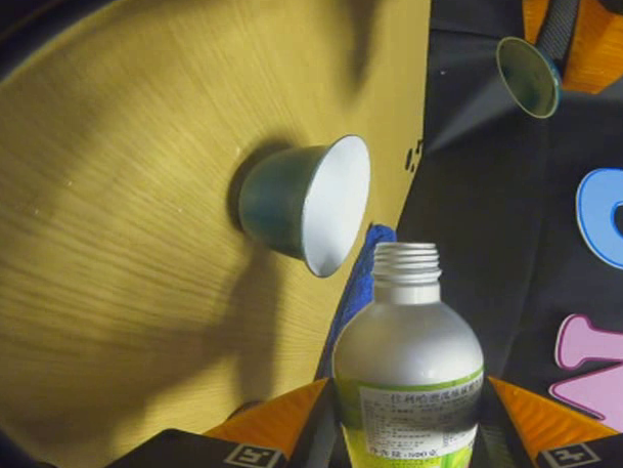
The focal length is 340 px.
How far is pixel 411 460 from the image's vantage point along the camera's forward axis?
106 mm

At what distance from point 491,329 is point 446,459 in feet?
1.435

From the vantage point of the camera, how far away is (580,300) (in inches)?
15.49

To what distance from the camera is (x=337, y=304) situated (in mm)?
349

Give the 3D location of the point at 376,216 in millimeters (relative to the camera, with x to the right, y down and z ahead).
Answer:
(85, -26, 419)

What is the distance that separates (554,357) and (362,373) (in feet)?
1.578

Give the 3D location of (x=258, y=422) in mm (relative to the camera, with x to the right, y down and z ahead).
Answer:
(-25, 75, 99)

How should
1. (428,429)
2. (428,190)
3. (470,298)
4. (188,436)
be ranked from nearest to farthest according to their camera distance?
(188,436) → (428,429) → (470,298) → (428,190)

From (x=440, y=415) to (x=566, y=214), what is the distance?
55.3 centimetres

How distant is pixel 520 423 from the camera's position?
7.5 cm

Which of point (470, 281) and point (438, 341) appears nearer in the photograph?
point (438, 341)

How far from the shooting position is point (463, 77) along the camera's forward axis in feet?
1.543

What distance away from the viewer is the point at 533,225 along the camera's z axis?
487 mm

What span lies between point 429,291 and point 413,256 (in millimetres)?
17

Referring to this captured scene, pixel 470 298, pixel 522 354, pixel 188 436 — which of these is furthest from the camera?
pixel 470 298

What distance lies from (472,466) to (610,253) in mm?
498

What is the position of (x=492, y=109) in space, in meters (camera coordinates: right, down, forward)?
(0.306, -0.270, 0.486)

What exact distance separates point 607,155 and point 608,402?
1.803ft

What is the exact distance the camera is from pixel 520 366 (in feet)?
1.335

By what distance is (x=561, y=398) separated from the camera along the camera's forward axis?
0.342m

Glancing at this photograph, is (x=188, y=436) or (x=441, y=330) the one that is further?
(x=441, y=330)

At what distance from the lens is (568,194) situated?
462 mm

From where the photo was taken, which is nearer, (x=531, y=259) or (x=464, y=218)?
(x=531, y=259)
